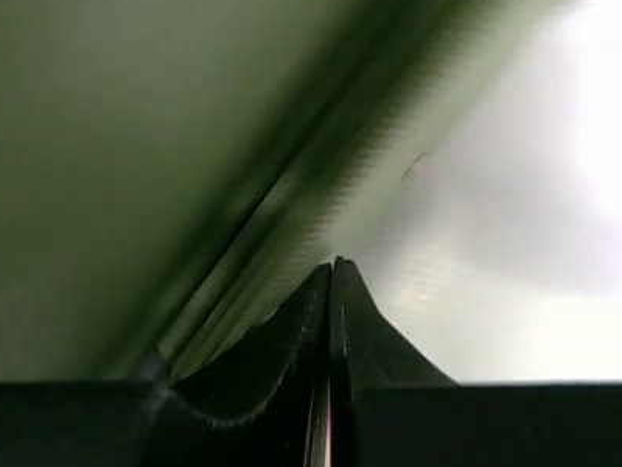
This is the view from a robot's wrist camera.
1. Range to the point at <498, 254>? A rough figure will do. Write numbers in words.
twenty-one centimetres
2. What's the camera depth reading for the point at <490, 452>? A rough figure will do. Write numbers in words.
three centimetres
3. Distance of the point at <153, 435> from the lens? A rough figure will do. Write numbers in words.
three centimetres
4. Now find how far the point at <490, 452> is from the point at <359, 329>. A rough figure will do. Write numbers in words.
seven centimetres
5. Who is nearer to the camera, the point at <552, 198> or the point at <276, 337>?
the point at <276, 337>
